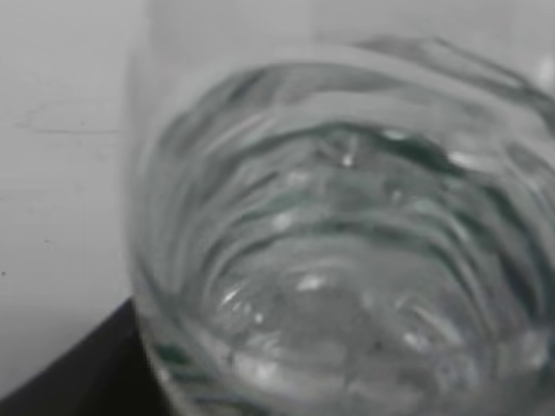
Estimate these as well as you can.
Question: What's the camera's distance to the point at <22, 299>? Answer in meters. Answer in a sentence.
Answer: Seen from the camera, the point at <22, 299> lies at a depth of 0.201m.

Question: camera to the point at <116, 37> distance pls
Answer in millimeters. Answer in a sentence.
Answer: The depth of the point at <116, 37> is 298mm.

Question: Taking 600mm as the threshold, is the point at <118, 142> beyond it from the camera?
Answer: no

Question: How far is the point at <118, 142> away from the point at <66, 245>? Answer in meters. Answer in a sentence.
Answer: distance from the point at <118, 142> to the point at <66, 245> is roughly 0.050m

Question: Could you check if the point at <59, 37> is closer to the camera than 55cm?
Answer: yes

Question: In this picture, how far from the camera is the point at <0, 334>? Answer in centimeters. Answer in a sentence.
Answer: The depth of the point at <0, 334> is 19.3cm.

